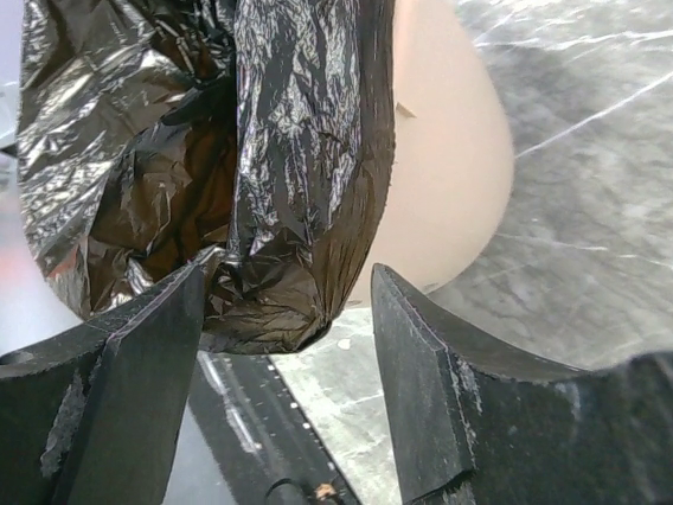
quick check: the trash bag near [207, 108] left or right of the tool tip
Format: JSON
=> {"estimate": "left"}
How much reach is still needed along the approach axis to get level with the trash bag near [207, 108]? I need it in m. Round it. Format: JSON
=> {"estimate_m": 0.08}
